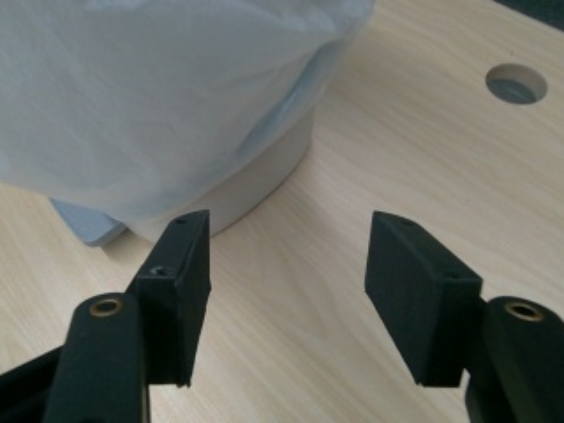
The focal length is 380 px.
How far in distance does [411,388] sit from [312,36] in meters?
0.209

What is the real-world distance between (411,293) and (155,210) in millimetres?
159

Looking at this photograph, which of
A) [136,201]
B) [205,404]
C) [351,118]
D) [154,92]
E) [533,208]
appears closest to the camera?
[154,92]

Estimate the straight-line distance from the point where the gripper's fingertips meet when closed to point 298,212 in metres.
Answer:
0.186

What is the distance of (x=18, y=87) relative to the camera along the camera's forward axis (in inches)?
4.94

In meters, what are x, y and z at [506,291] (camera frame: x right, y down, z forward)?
(0.148, 0.053, 0.266)

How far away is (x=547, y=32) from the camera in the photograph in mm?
374

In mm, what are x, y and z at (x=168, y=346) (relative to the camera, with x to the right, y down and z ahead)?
(-23, 27, 74)

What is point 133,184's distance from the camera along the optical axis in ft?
0.588

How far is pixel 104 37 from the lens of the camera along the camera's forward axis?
116 millimetres

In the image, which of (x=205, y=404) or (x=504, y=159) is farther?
(x=504, y=159)

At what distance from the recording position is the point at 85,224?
266 mm

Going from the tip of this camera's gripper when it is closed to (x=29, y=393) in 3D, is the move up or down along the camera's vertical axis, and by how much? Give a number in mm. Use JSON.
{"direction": "down", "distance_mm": 24}

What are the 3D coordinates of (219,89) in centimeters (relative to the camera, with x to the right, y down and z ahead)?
(-2.5, -4.9, 15.0)

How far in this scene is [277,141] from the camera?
10.35 inches

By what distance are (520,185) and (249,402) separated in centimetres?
25.1

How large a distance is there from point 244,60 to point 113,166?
0.075 metres

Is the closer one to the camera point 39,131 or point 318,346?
point 39,131

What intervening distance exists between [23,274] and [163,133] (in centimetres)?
21.0

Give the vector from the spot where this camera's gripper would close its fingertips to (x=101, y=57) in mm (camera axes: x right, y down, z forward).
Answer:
(-59, -57, 9)

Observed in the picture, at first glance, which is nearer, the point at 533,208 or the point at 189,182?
the point at 189,182

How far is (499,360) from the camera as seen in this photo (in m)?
0.064

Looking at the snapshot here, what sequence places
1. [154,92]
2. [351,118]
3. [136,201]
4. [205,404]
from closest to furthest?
[154,92] → [136,201] → [205,404] → [351,118]

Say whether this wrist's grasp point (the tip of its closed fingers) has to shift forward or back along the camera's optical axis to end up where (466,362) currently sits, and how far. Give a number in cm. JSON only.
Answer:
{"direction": "back", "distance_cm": 3.4}

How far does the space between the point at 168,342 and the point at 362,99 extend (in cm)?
31.5

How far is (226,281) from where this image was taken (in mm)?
274

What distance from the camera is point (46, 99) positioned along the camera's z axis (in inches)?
5.18
